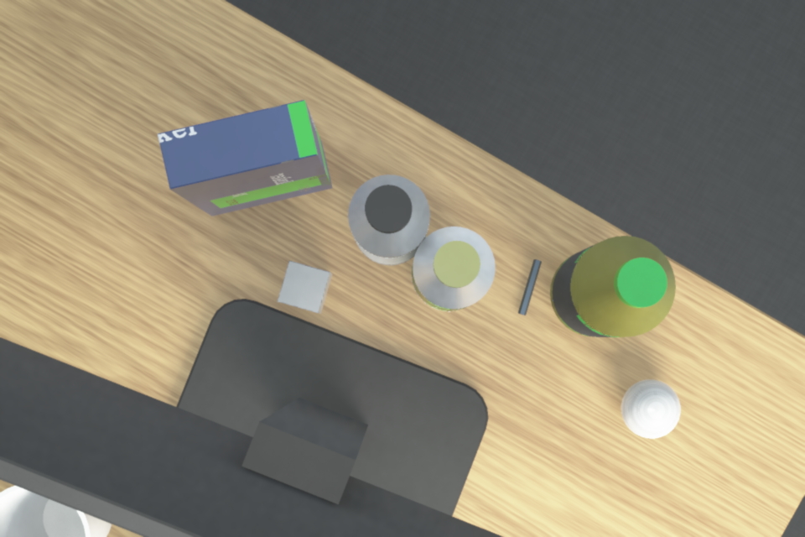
Question: Camera distance of the spot at (162, 531), in meters? A rough figure will do. Digits only.
Answer: 0.47

Question: I need to know which of the spot at (494, 127) and the spot at (295, 378) is farther from the camera.
Answer: spot at (494, 127)

Question: Estimate the camera's range to the spot at (328, 195). Use meters. A rough figure will do. Digits only.
Answer: 0.96

Question: Looking at this photo, what's the depth of the bottle at (453, 268), in meters? A rough figure will do. Digits only.
Answer: 0.82

Question: Check which of the spot at (678, 232) and the block at (304, 287) is farther from the camera.
Answer: spot at (678, 232)

Question: How far would I have to move to get from the bottle at (453, 268) to the block at (304, 287) in a straight line, in meters? A rough figure will do. Digits only.
Answer: 0.15

Question: Compute the depth of the spot at (785, 39) in camera coordinates. Use meters. A rough figure will do. Digits only.
Answer: 1.60

Question: Could you work out the distance between the spot at (262, 374) and the spot at (162, 531), in meters? A rough figure will do. Digits only.
Answer: 0.47

